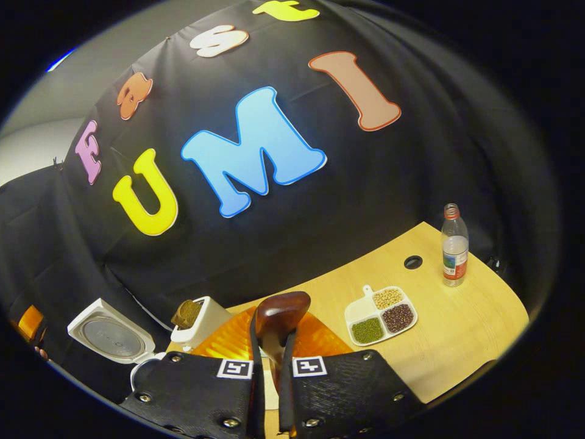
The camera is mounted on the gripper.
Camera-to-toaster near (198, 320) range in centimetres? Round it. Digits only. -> 43
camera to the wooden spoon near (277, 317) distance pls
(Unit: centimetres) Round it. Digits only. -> 9
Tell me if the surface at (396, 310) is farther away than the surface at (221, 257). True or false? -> false
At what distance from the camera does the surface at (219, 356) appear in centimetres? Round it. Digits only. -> 7
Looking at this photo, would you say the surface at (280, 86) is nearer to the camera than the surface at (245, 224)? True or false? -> true
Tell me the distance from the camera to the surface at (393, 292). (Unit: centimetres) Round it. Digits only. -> 39
